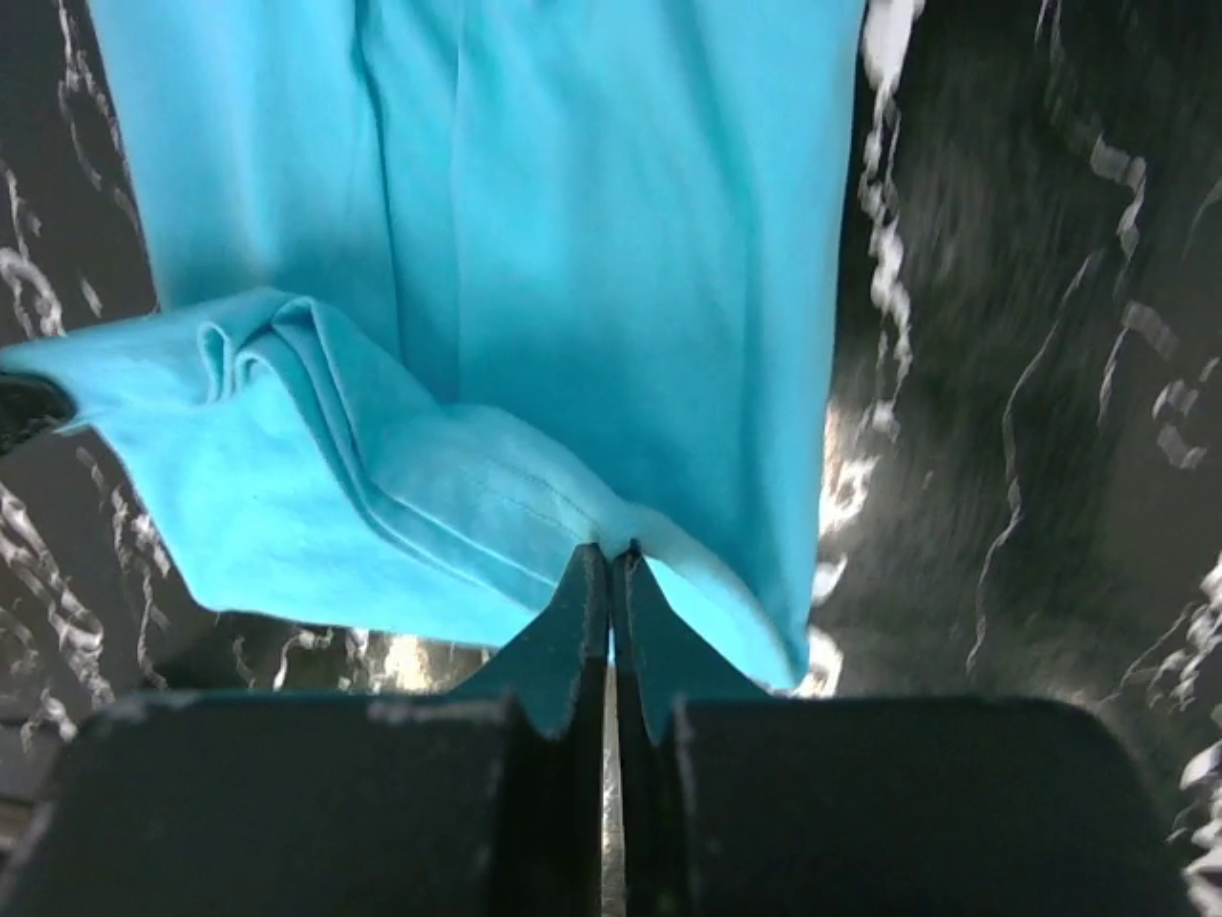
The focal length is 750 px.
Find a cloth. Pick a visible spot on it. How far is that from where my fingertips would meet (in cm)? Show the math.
Where the fingertips would meet: at (609, 564), depth ≈ 14.9 cm
Cloth: at (493, 256), depth ≈ 20.6 cm
Forward = object depth - fingertip depth = 20.6 - 14.9 = 5.7 cm
Right of the fingertips ≈ -3.3 cm
Down from the fingertips ≈ -7.7 cm
Distance = sqrt(forward^2 + right^2 + down^2) = sqrt(5.7^2 + (-3.3)^2 + (-7.7)^2) = 10.1 cm
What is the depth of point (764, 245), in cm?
18.8
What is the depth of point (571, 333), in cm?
20.9
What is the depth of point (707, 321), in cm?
20.0
